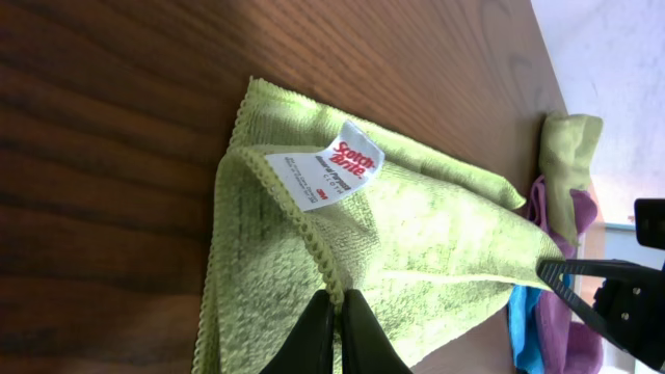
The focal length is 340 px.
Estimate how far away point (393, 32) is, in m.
0.184
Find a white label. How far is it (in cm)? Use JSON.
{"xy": [322, 176], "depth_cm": 12.2}
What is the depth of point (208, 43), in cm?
10.5
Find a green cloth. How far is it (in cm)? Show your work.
Location: (572, 131)
Edge pixels: (550, 228), (575, 115)
Size in the image = √((575 - 550)² + (228 - 115)²) = 116 px
Actual size ≈ 16.6 cm
Depth = focal length · actual size / size in the image = 340 · 16.6 / 116 = 48.7 cm
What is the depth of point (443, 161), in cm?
22.8
